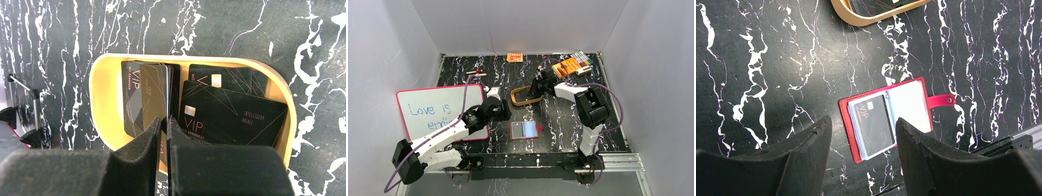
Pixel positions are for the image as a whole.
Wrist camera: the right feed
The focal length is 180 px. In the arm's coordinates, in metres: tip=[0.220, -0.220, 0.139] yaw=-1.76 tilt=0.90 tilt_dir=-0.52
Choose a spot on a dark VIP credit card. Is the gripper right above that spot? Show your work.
Dark VIP credit card: at (876, 122)
Where the gripper would land: (832, 108)
Gap right in the picture ~ 0.066 m
Gap up in the picture ~ -0.023 m
Picture right, in the arm's axes = (cos(yaw), sin(yaw)) = (cos(-1.76), sin(-1.76)) = (-0.188, -0.982)
Picture up, in the arm's axes = (-sin(yaw), cos(yaw)) = (0.982, -0.188)
Move = gap right * picture right + gap up * picture up = 0.066 * (-0.188, -0.982) + (-0.023) * (0.982, -0.188) = (-0.035, -0.060) m
Target = tip + move = (0.220, -0.220) + (-0.035, -0.060) = (0.185, -0.280) m
Length of the move = sqrt((-0.035)**2 + (-0.060)**2) = 0.069 m
Lined up (within 0.02 m)? 0.069 >= 0.02, so no
